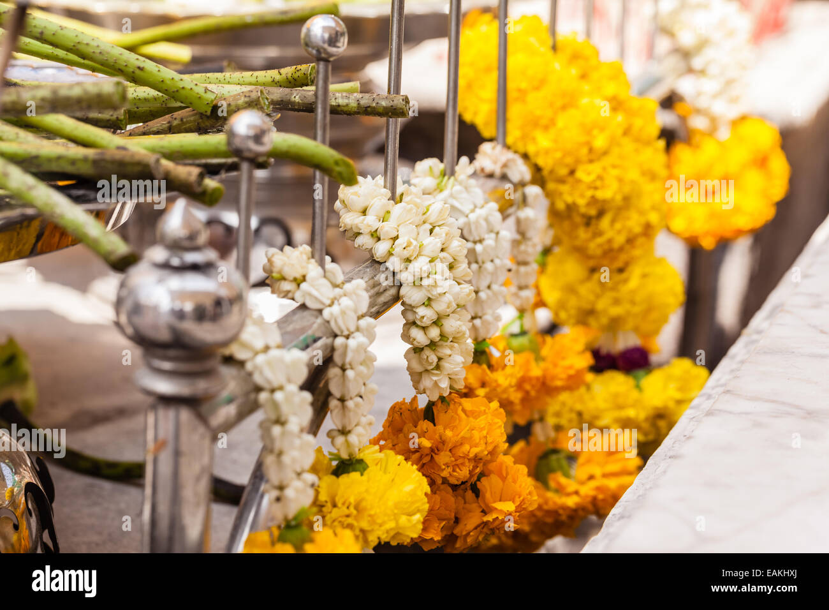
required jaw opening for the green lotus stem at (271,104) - 1.2 cm
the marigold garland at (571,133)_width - 8.3 cm
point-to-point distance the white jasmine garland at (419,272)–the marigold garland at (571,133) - 26.2 cm
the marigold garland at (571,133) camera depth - 89.1 cm
